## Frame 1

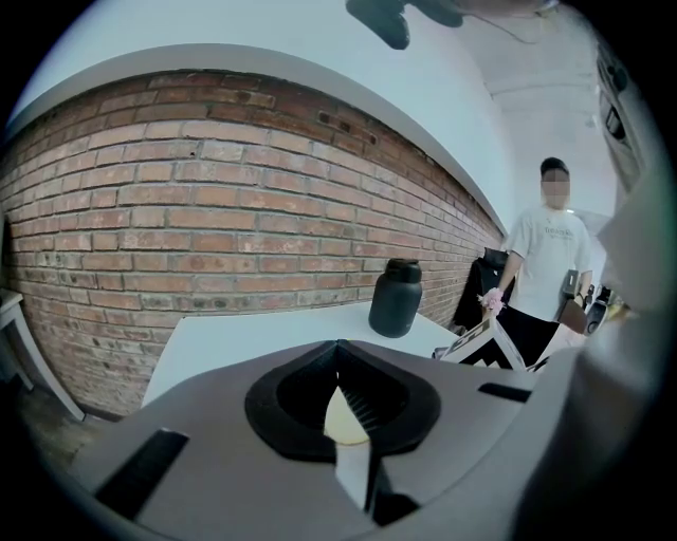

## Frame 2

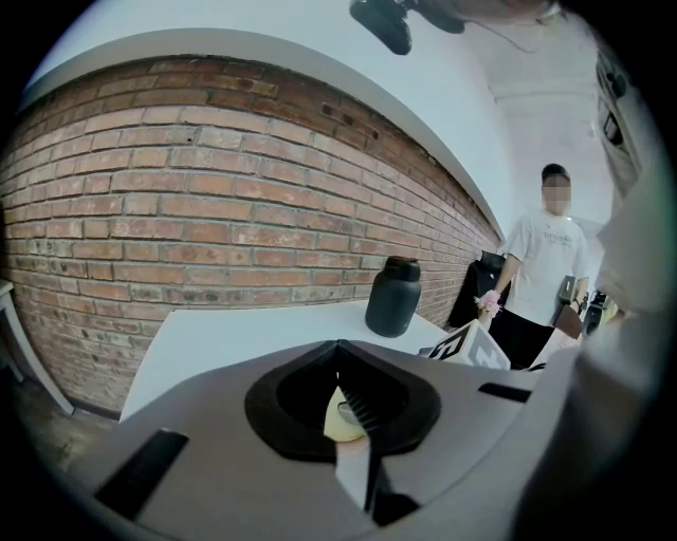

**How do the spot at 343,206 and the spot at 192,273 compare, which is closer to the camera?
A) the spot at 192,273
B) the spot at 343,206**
A) the spot at 192,273

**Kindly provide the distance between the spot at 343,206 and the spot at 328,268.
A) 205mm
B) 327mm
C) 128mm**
A) 205mm

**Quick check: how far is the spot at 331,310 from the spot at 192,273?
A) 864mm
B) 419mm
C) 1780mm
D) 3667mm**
B) 419mm

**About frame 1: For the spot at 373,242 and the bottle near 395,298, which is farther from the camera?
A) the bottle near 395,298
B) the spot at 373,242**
B) the spot at 373,242

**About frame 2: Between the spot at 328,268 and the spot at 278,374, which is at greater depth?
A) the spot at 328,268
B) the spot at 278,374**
A) the spot at 328,268

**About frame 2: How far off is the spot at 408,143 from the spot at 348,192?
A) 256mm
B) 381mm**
B) 381mm

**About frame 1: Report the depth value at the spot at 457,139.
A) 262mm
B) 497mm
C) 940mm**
B) 497mm

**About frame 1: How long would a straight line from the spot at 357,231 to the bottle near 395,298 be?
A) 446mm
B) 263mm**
B) 263mm

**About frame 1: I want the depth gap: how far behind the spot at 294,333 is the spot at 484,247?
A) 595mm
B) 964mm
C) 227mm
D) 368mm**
B) 964mm

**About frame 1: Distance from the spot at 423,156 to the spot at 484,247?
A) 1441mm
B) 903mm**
A) 1441mm

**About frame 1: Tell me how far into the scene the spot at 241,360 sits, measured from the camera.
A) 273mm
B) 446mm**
A) 273mm

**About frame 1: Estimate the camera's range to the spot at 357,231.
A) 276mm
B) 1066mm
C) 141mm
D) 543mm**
D) 543mm

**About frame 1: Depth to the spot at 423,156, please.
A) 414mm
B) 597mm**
B) 597mm

